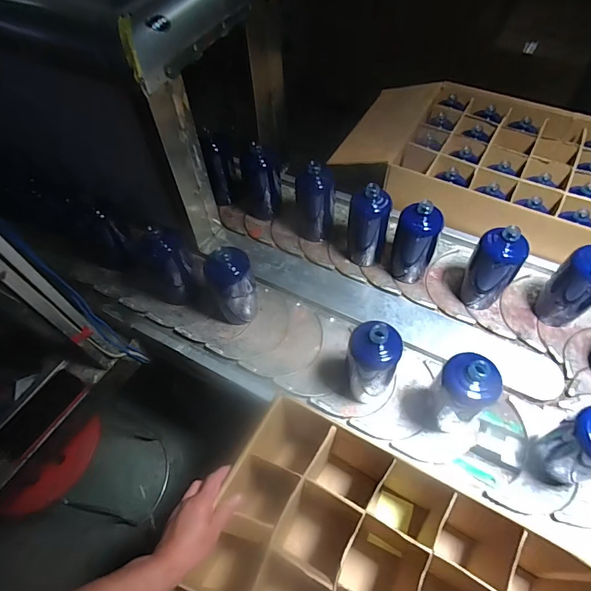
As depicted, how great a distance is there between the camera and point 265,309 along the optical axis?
0.823m

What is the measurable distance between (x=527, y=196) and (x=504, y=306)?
0.236 metres

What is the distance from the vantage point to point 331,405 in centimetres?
69.8

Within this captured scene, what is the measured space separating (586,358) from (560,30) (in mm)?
1480

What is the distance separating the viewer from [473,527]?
2.144 ft

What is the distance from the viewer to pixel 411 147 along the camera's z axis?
93.3 cm

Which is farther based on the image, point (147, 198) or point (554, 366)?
point (147, 198)

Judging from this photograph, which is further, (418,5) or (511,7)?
(418,5)

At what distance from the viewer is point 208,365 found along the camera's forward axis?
0.752 metres

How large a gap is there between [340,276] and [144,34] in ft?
1.761

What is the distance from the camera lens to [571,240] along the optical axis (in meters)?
0.780

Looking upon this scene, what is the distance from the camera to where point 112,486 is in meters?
1.216

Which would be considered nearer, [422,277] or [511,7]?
[422,277]

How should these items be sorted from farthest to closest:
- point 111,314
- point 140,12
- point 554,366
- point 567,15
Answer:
point 567,15
point 111,314
point 554,366
point 140,12

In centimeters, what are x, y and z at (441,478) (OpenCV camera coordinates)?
(23.1, 28.9, 63.1)

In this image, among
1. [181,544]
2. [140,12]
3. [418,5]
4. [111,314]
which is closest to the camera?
[181,544]

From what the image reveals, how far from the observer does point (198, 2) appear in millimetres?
649

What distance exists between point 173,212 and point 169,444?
0.876m

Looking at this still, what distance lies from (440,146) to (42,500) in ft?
4.008

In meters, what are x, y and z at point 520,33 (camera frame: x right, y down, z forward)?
(0.919, -1.074, 1.631)

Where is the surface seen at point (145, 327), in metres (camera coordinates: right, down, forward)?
(-0.300, 0.064, 0.799)

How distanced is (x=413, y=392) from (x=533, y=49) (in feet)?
5.500

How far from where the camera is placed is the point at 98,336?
733mm
